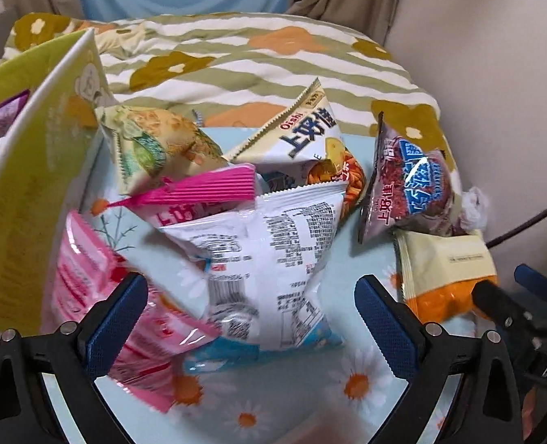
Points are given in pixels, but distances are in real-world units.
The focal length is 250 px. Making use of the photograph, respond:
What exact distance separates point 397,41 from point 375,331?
1402 millimetres

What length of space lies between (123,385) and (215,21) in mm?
1078

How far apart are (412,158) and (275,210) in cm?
12.3

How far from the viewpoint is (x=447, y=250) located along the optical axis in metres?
0.172

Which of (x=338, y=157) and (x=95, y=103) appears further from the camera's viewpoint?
(x=95, y=103)

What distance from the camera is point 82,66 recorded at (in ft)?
0.510

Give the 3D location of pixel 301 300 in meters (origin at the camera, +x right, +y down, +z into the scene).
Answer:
(0.016, 0.044, 0.135)

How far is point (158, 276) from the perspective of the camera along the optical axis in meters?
0.186

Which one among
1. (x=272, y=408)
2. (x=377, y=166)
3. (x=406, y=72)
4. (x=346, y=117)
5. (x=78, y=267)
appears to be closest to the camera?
(x=78, y=267)

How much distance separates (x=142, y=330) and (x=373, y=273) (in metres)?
0.188

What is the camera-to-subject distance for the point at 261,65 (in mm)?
617

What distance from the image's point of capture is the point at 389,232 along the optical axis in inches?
8.94

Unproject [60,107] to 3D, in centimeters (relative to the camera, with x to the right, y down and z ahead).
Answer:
(-18.1, -9.5, 13.8)

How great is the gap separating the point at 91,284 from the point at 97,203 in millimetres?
126

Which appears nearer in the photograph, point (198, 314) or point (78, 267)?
point (78, 267)

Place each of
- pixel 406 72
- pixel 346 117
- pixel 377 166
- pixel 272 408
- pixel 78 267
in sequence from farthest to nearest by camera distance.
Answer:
1. pixel 406 72
2. pixel 346 117
3. pixel 377 166
4. pixel 272 408
5. pixel 78 267

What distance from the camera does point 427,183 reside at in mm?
167

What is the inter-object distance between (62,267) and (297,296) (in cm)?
14.4

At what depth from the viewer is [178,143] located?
159 millimetres

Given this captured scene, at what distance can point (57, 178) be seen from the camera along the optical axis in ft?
0.504

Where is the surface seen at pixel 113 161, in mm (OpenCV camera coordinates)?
(-105, -39, 137)

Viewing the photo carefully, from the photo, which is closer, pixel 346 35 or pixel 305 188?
pixel 305 188

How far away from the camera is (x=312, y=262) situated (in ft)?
0.437
